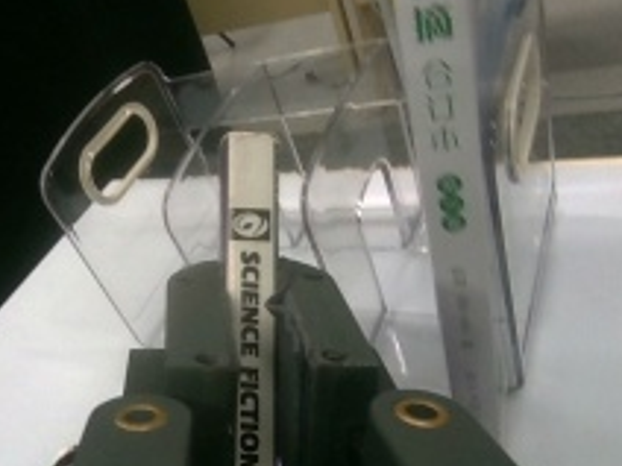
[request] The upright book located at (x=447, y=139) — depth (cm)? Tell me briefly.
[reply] From the lens, the upright book located at (x=447, y=139) is about 18.5 centimeters away.
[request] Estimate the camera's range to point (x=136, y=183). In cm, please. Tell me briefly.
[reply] Seen from the camera, point (x=136, y=183) lies at a depth of 42.8 centimeters.
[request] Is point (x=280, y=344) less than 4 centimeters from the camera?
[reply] No
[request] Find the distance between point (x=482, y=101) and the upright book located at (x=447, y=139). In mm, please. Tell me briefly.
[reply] The real-world distance between point (x=482, y=101) and the upright book located at (x=447, y=139) is approximately 13 millimeters.
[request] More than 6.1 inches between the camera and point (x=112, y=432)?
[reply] No
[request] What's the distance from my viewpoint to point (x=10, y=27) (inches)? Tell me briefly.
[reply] Point (x=10, y=27) appears at a camera distance of 54.1 inches.
